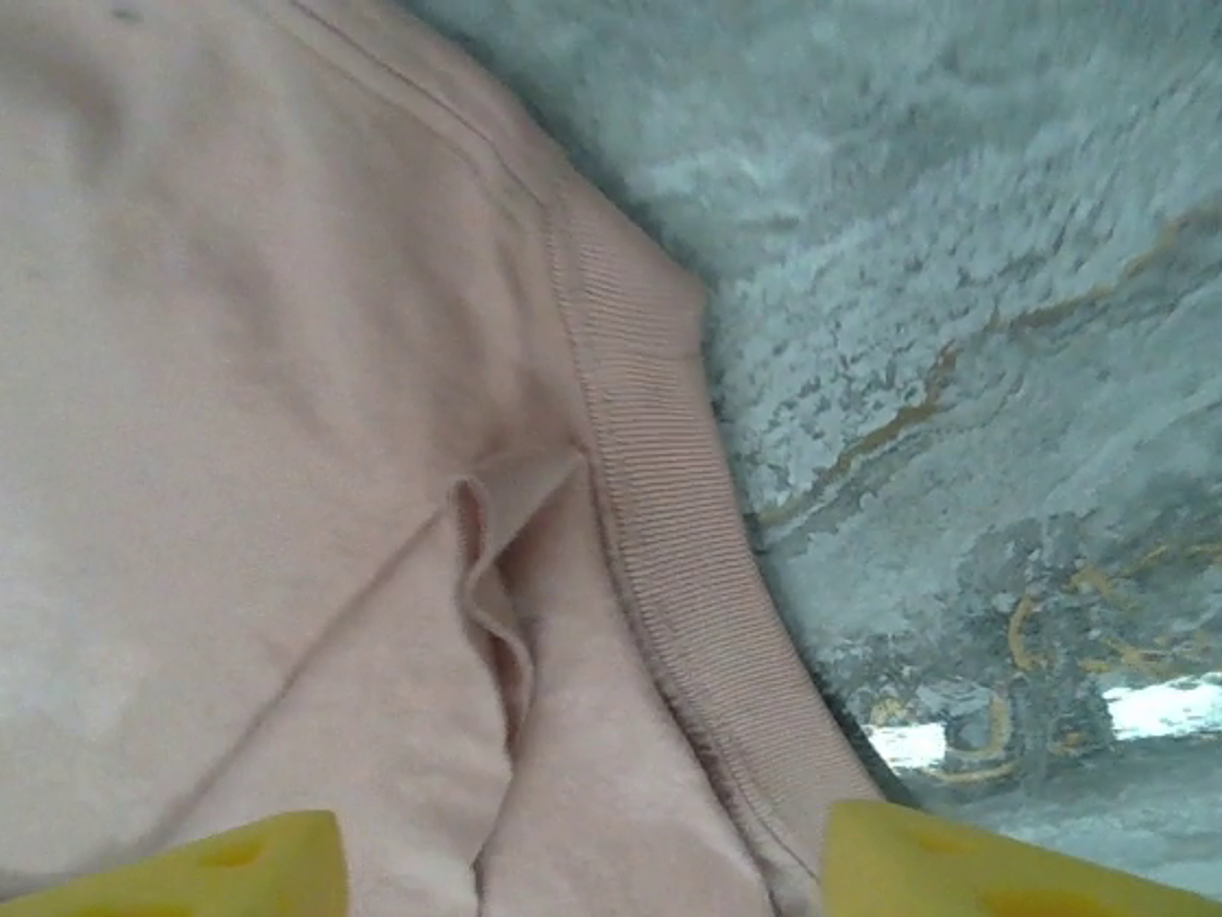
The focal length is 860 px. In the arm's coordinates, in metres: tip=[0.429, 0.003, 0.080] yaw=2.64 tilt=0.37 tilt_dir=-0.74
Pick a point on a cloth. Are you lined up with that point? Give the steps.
Cloth: pixel (306, 490)
Going straight down, the gripper lands at: (710, 603)
Error right in the image ≈ -0.083 m
Error up in the image ≈ 0.014 m
Image right, in the arm's axes = (cos(yaw), sin(yaw)) = (cos(2.64), sin(2.64)) = (-0.877, 0.481)
Image up, in the arm's axes = (-sin(yaw), cos(yaw)) = (-0.481, -0.877)
Move = error right × image right + error up × image up = -0.083 × (-0.877, 0.481) + 0.014 × (-0.481, -0.877) = (0.066, -0.052) m
Target = tip + move = (0.429, 0.003) + (0.066, -0.052) = (0.495, -0.049) m
Length of the move = √(0.066² + (-0.052)²) = 0.084 m
Lined up (within 0.02 m)? 0.084 ≥ 0.02, so no
